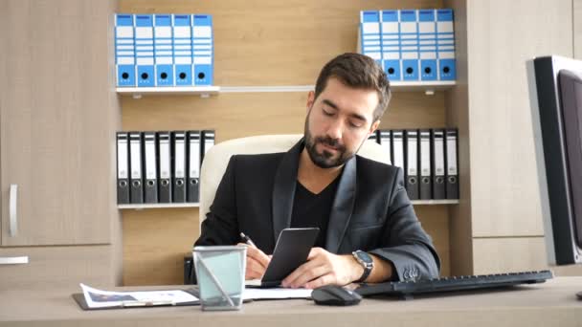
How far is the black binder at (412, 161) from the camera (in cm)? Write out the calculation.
Endpoints: (411, 130), (411, 199)
Real span ≈ 30.9 cm
Span in the image = 199 − 130 = 69 px
Focal length ≈ 800 px
Distance = focal length × real span / span in the image = 800 × 30.9 / 69 = 358.3 cm
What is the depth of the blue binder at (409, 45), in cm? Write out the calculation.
Endpoints: (408, 9), (409, 80)
Real span ≈ 32.0 cm
Span in the image = √((409 − 408)² + (80 − 9)²) = 71 px
Distance = focal length × real span / span in the image = 800 × 32.0 / 71 = 360.6 cm
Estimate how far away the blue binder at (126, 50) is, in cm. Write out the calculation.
Endpoints: (123, 14), (125, 86)
Real span ≈ 32.7 cm
Span in the image = √((125 − 123)² + (86 − 14)²) = 72 px
Distance = focal length × real span / span in the image = 800 × 32.7 / 72 = 363.3 cm
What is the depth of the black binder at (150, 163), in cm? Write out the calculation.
Endpoints: (149, 132), (151, 204)
Real span ≈ 32.1 cm
Span in the image = √((151 − 149)² + (204 − 132)²) = 72 px
Distance = focal length × real span / span in the image = 800 × 32.1 / 72 = 356.7 cm
